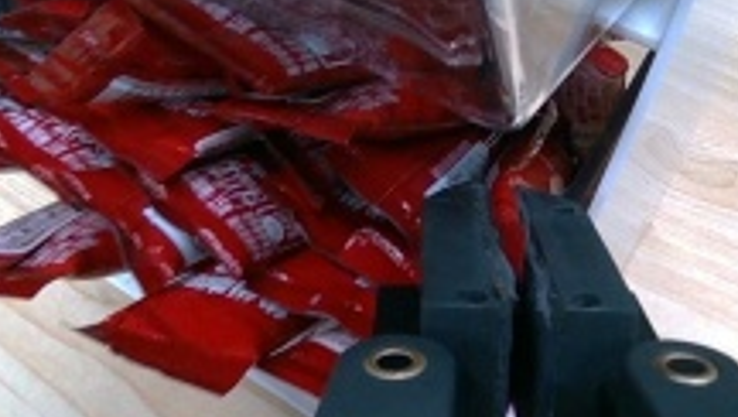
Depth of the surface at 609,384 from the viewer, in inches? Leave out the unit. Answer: 3.0
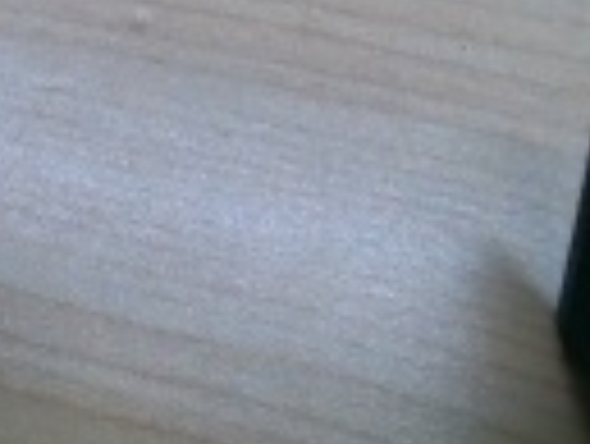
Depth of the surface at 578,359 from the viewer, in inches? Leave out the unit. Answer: 4.3
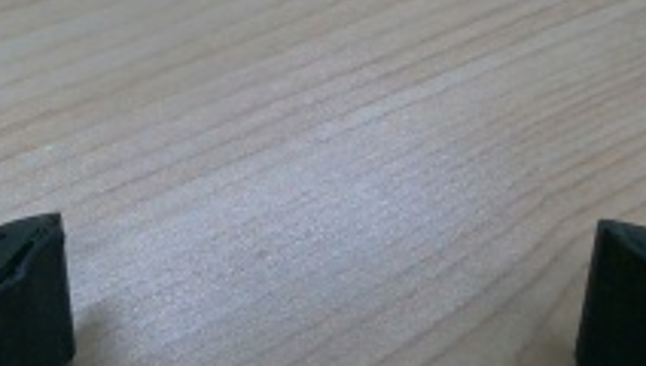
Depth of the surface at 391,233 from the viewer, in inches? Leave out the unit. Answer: 4.6
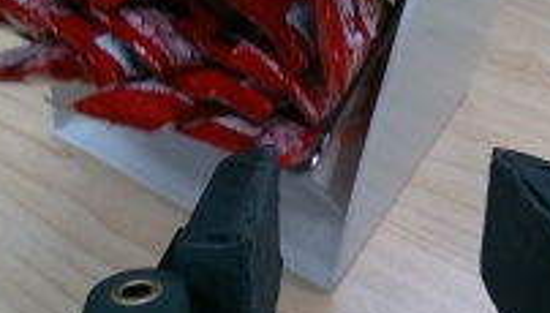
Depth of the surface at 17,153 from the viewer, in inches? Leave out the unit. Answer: 10.0
